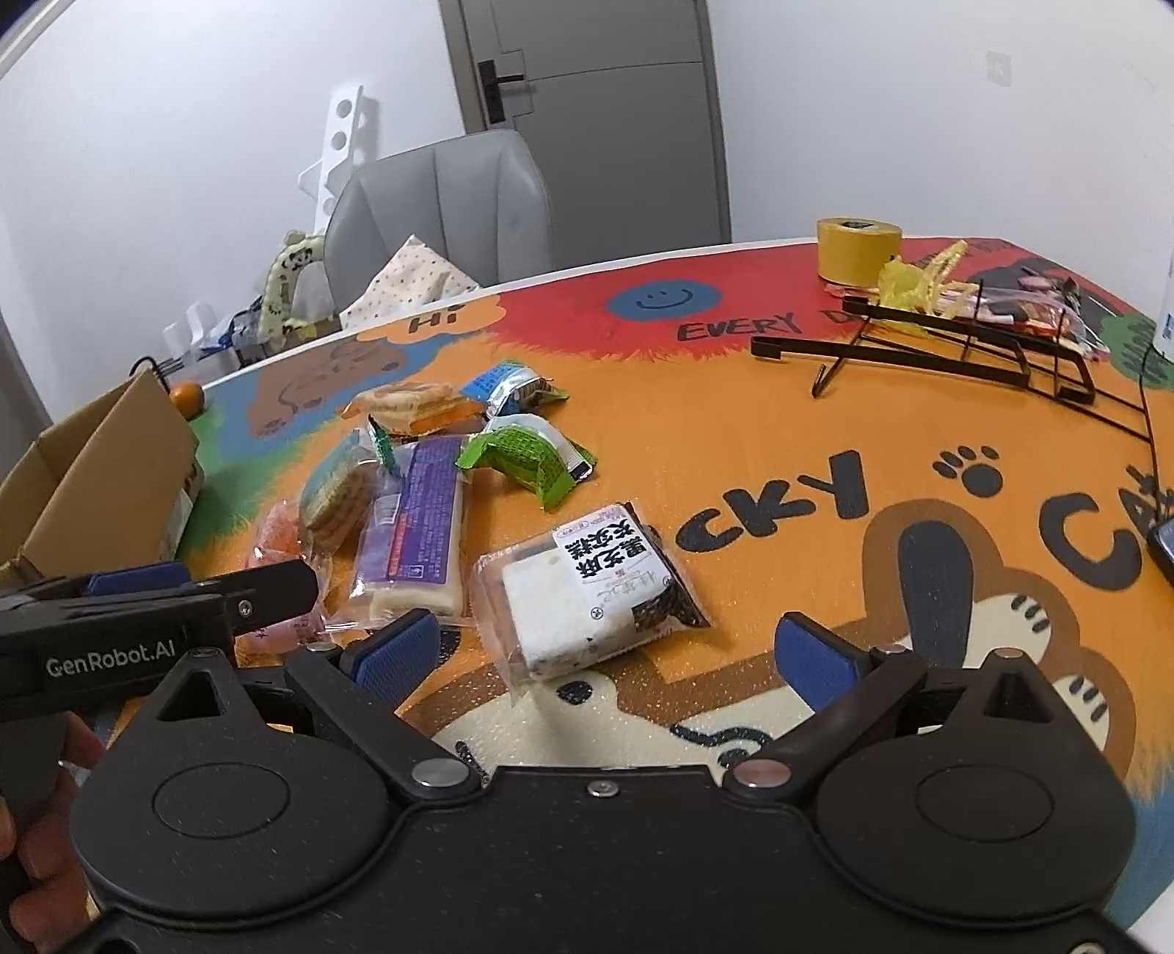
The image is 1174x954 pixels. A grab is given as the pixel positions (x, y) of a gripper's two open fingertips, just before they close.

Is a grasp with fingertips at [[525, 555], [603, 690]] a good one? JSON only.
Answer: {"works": true}

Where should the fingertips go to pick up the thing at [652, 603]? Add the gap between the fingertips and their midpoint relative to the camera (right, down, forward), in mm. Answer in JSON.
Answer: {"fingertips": [[466, 654], [683, 569]], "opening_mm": 90, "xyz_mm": [-10, 48, 204]}

